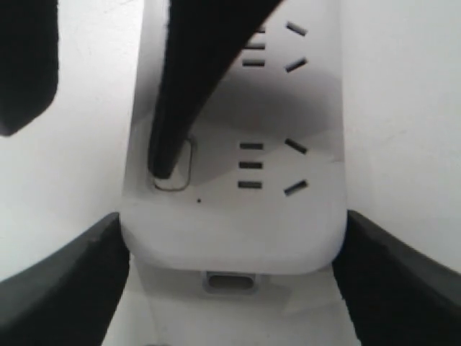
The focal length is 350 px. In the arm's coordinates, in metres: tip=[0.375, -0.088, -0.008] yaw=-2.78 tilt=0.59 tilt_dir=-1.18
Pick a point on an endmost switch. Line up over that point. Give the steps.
Endmost switch: at (184, 176)
Spot straight below the gripper: (234, 251)
Gap right in the picture ≈ -0.014 m
Gap up in the picture ≈ 0.021 m
Picture right, in the arm's axes = (cos(yaw), sin(yaw)) = (cos(-2.78), sin(-2.78)) = (-0.935, -0.354)
Picture up, in the arm's axes = (-sin(yaw), cos(yaw)) = (0.354, -0.935)
Move = gap right * picture right + gap up * picture up = -0.014 * (-0.935, -0.354) + 0.021 * (0.354, -0.935) = (0.021, -0.015) m
New position = tip + move = (0.375, -0.088) + (0.021, -0.015) = (0.396, -0.103) m
Distance to move = sqrt(0.021^2 + (-0.015)^2) = 0.026 m
Lined up before moving (within 0.02 m)? 0.026 >= 0.02, so no
